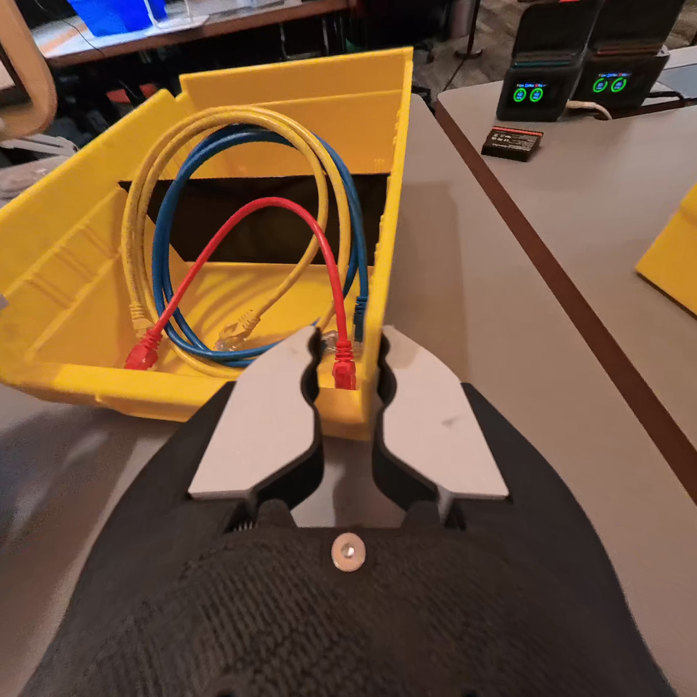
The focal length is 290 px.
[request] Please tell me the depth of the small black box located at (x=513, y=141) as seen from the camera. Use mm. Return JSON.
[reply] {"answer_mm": 324}
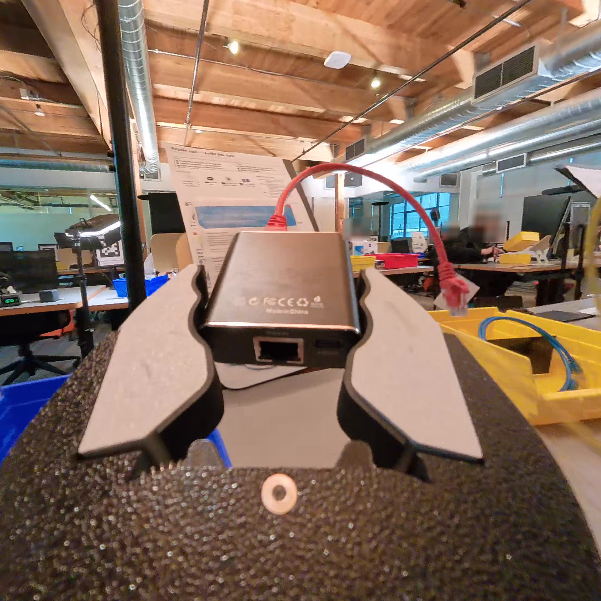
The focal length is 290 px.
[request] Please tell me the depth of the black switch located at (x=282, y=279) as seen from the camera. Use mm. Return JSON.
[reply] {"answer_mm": 108}
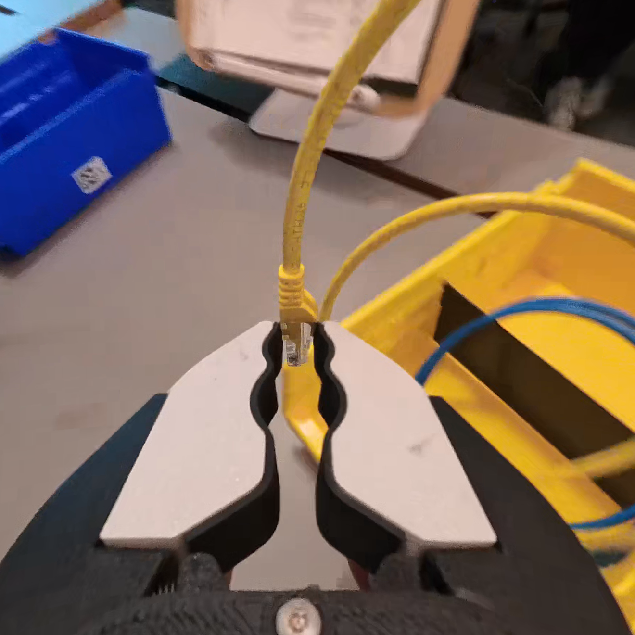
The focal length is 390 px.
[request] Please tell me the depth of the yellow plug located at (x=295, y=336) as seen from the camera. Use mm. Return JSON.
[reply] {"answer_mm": 136}
